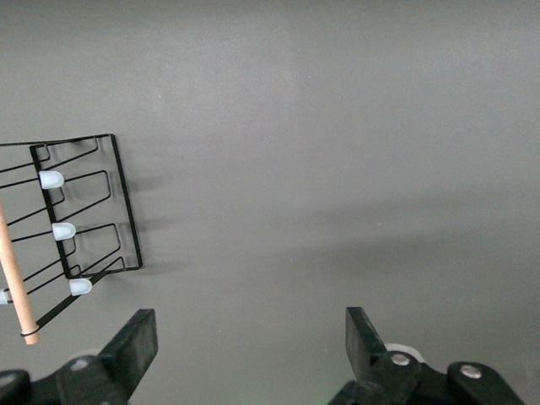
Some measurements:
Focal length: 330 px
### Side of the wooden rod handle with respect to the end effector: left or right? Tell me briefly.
Going by the photo, left.

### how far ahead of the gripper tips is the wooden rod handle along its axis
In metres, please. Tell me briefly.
0.207 metres ahead.

